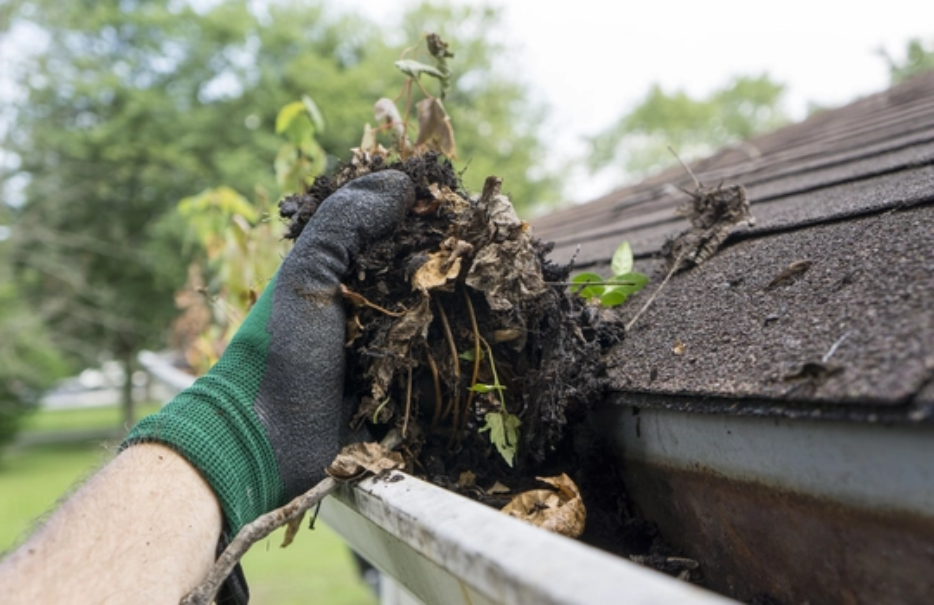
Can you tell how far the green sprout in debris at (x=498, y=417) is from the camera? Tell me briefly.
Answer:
0.428 meters from the camera.
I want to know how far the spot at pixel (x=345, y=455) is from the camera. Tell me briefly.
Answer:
Roughly 0.422 meters.
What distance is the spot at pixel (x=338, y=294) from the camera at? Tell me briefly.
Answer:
Estimated at 0.442 meters.
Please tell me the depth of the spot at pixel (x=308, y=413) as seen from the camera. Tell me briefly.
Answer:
0.429 meters.
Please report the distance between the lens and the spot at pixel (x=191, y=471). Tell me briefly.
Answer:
About 0.402 meters from the camera.
